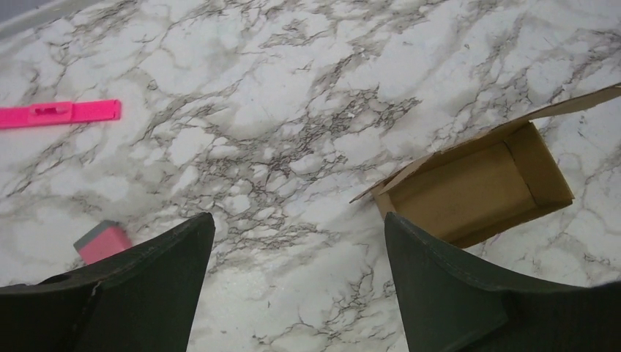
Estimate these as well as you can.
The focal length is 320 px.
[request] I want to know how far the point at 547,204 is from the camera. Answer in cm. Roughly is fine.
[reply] About 35 cm.
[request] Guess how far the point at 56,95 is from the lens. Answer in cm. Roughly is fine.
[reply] About 40 cm.
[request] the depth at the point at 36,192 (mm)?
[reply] About 372 mm.
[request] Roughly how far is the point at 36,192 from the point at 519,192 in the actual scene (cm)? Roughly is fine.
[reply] About 57 cm.
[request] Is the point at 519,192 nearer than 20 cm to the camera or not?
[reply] No.
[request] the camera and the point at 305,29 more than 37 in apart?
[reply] No.
